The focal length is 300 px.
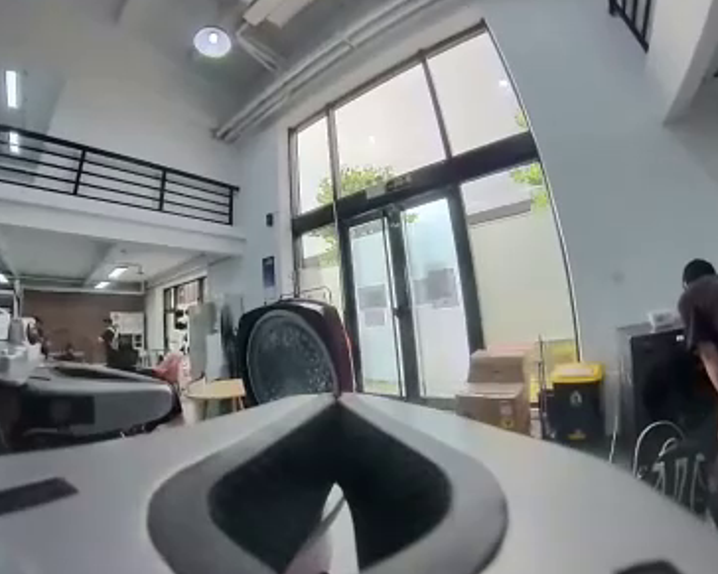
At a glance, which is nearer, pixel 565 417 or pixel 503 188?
pixel 565 417

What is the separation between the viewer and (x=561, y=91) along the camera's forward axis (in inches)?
82.63

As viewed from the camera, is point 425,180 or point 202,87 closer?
point 425,180

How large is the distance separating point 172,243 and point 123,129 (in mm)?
1951

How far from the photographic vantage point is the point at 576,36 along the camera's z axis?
1889mm

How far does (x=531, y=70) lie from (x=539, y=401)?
3069mm

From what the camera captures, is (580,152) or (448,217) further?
(448,217)

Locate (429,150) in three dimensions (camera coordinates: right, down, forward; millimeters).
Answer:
(836, -1577, 3209)

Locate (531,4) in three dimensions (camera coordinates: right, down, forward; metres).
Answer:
(1.908, -2.918, 2.085)

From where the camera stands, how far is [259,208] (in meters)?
4.605

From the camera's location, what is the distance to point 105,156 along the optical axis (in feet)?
10.130

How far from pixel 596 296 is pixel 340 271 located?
2.871 metres

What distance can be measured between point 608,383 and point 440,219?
2221 mm

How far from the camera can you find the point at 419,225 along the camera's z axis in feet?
10.941

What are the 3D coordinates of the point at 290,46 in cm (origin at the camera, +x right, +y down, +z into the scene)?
(-109.4, -393.3, 387.0)

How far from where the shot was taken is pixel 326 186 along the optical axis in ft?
13.644

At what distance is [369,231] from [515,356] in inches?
87.57

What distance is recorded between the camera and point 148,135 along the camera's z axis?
3.632 meters

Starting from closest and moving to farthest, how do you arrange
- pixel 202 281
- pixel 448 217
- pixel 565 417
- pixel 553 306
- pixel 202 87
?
1. pixel 565 417
2. pixel 553 306
3. pixel 448 217
4. pixel 202 87
5. pixel 202 281

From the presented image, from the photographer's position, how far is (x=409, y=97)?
3.342 m

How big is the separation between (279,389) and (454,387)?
9.734 ft

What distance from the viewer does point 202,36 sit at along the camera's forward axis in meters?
2.799

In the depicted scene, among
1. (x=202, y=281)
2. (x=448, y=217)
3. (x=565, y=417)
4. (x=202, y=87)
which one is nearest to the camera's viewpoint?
(x=565, y=417)
